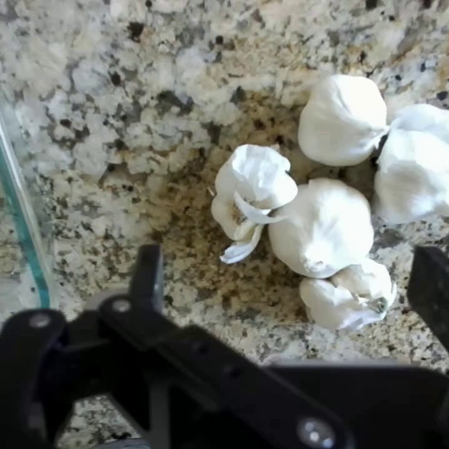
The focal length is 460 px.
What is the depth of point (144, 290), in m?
0.124
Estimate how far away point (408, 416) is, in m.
0.083
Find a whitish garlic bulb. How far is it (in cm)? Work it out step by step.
Location: (342, 130)
Edges: (339, 165), (348, 75)
Size in the image = √((348 - 339)² + (165 - 75)²) = 90 px
Physical size ≈ 4.7 cm
Depth = focal length · physical size / size in the image = 460 · 4.7 / 90 = 24.0 cm
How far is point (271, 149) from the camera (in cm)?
24.8
